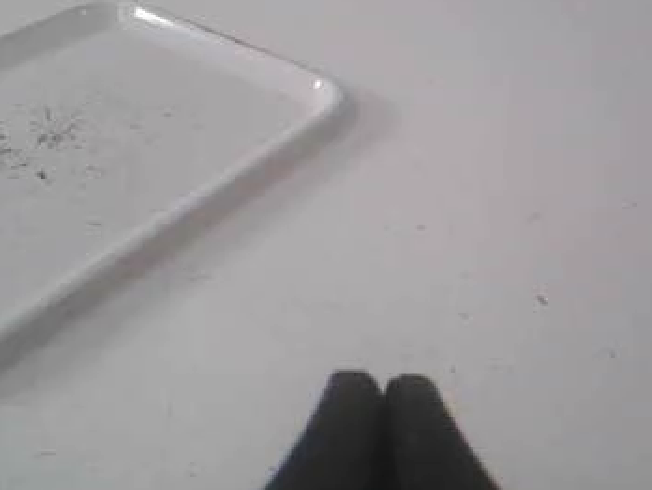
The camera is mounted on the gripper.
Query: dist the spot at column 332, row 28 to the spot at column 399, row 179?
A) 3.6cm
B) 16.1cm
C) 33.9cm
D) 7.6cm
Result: B)
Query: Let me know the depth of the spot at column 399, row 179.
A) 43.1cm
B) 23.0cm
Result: A)
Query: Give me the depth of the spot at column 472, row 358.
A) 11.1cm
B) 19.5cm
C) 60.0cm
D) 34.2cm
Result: D)
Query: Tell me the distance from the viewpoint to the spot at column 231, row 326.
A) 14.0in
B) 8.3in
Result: A)
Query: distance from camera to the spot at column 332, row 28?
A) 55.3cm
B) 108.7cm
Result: A)
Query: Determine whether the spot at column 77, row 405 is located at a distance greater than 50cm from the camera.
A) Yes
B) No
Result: B)
